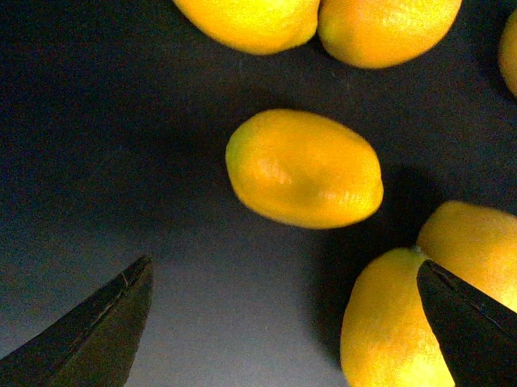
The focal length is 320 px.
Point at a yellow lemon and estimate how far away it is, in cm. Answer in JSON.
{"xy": [304, 168], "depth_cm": 14.0}
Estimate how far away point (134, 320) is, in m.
0.087
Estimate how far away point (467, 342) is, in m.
0.080
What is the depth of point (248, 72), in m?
0.186
